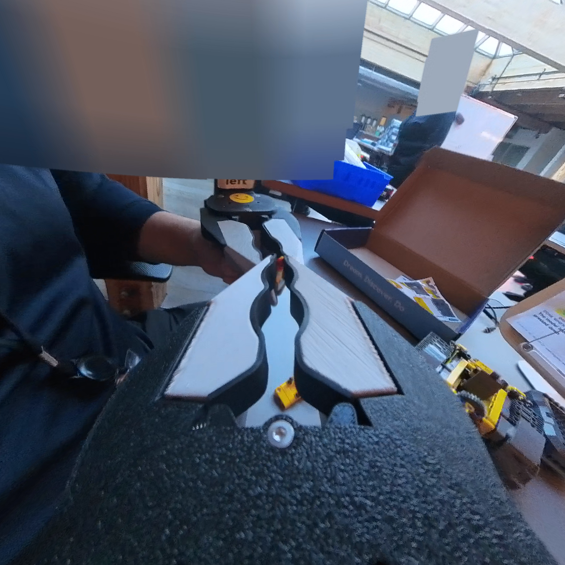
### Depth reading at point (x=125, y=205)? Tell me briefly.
It's roughly 0.343 m from the lens.

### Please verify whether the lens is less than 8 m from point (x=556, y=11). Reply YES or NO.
YES.

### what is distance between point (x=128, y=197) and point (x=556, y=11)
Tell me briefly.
Estimated: 6.562 m.

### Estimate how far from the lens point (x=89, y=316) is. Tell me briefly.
Roughly 0.228 m.

